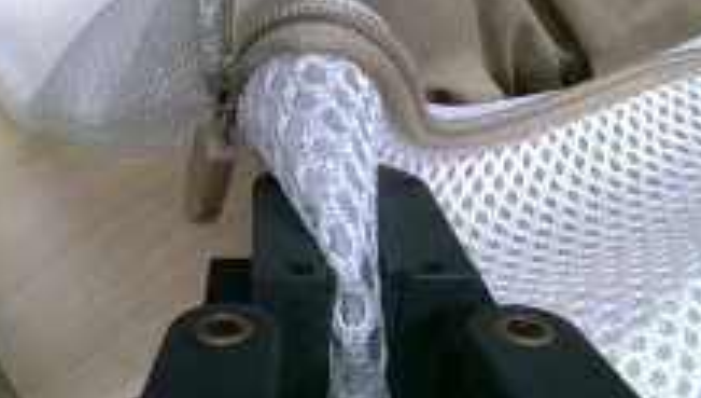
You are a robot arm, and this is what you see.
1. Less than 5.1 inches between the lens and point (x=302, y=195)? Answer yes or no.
yes
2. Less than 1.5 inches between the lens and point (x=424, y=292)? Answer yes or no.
no
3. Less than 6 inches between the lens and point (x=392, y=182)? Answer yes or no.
yes
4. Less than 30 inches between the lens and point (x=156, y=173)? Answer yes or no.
yes
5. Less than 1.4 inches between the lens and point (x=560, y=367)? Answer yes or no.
no
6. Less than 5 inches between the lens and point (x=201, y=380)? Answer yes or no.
yes
